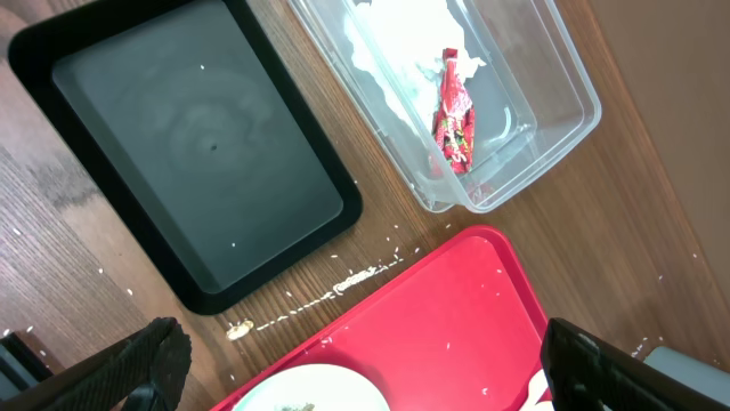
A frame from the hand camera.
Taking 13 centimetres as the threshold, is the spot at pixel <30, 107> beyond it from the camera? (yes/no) yes
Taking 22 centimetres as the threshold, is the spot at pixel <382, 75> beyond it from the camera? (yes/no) yes
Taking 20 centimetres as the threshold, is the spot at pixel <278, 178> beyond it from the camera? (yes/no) yes
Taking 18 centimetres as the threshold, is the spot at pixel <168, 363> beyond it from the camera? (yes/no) no
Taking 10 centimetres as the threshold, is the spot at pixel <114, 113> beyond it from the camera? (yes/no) yes
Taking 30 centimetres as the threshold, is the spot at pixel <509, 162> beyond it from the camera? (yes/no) yes
